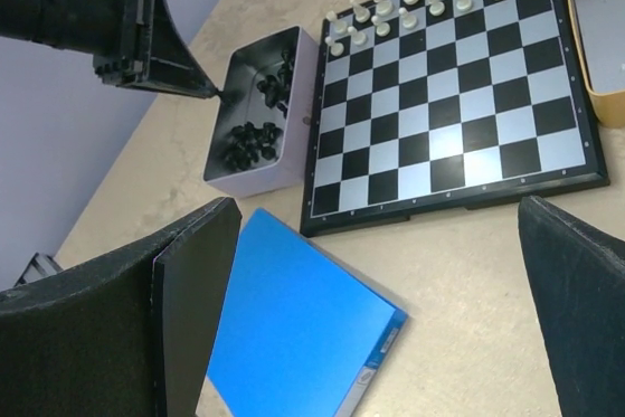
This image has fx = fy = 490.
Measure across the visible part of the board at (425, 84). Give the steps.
Physical size ~ 27.4 cm
Edge pixels: (314, 104), (578, 57)
Size in the image = sqrt((578 - 314)**2 + (104 - 57)**2) = 268 px
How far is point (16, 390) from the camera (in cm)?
6.0
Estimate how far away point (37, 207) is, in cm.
69.6
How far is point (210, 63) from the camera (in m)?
0.726
